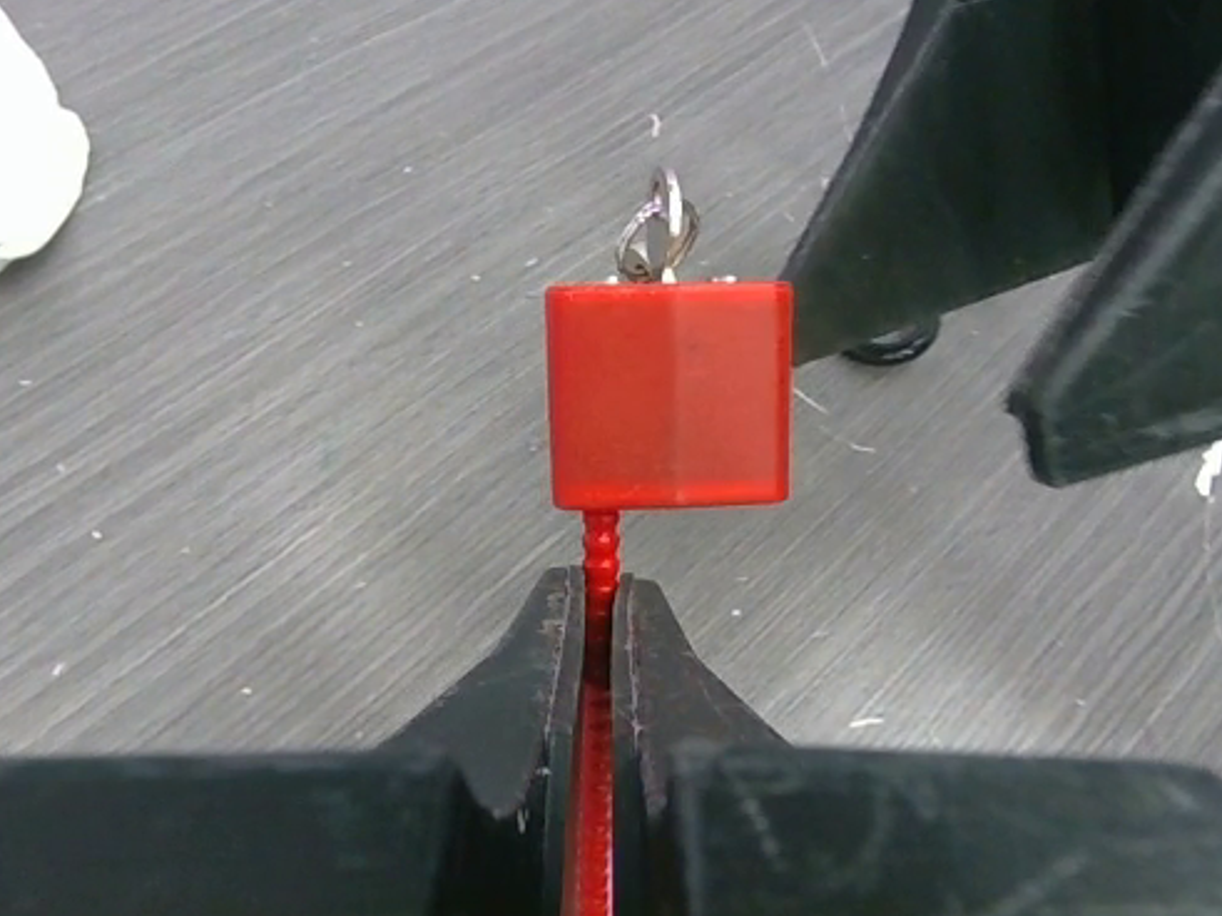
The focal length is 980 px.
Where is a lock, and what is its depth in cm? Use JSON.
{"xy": [668, 369], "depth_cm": 12.9}
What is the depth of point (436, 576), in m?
0.302
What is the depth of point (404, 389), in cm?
33.1
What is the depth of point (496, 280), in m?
0.355
